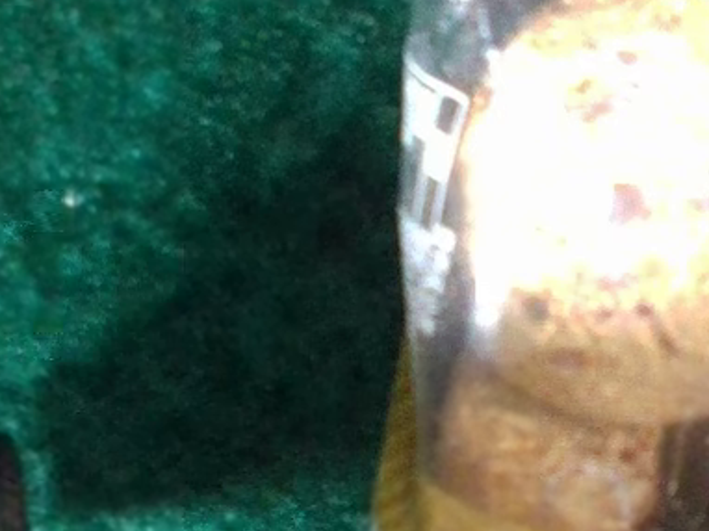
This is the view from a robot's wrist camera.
I'd like the distance from the camera to the spot at pixel x=398, y=97. Report lengths in cm. Format: JSON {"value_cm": 10.7}
Give me the depth of the spot at pixel x=103, y=275. Report lengths in cm. Format: JSON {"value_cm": 12.1}
Need the closer of the spot at pixel x=117, y=147 and the spot at pixel x=648, y=23 to the camera. Format: JSON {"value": "spot at pixel x=648, y=23"}
If I'm looking through this camera, how far away is the spot at pixel x=320, y=236? Report lengths in cm. Format: JSON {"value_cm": 11.6}
Please tell me the depth of the spot at pixel x=327, y=2 as seen from the camera. Report lengths in cm. Format: JSON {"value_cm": 10.3}
